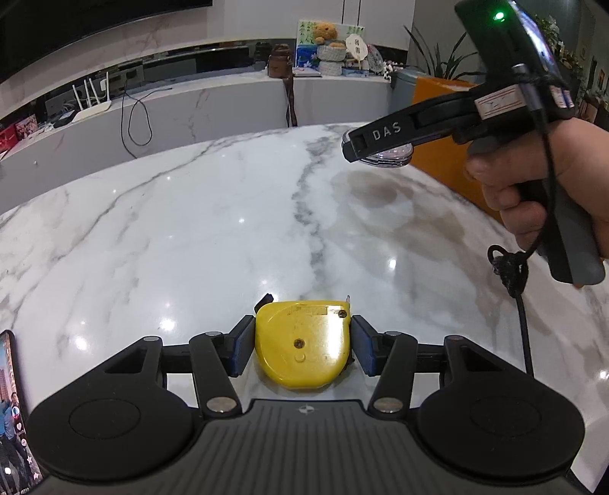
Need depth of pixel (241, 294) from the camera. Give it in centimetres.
About 19.2 centimetres.
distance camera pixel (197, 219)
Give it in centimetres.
I'd estimate 24.5 centimetres.
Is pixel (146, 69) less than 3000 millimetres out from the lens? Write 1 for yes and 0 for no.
1
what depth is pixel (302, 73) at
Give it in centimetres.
Somewhere near 116.4 centimetres.
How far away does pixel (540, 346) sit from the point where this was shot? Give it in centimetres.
Depth: 16.3 centimetres.
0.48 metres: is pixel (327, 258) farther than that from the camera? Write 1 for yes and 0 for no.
0
